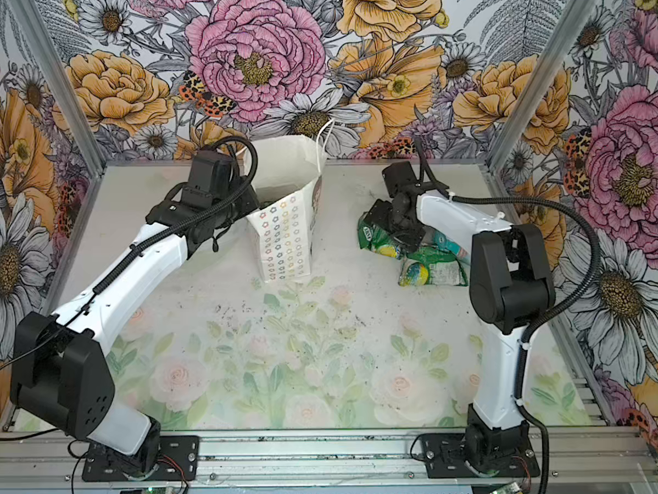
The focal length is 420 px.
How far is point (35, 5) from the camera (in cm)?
91.2
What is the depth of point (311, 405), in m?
0.815
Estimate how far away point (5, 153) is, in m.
0.864
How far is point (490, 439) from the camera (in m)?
0.650
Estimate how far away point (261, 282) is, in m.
0.988
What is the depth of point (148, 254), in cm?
53.2
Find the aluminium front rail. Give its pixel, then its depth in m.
(245, 474), 0.747 m
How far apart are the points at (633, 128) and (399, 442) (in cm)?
74.5
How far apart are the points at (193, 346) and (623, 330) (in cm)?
86.9
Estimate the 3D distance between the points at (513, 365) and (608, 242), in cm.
45.1
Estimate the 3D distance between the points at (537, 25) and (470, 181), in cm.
44.4
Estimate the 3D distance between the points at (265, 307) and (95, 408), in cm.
51.7
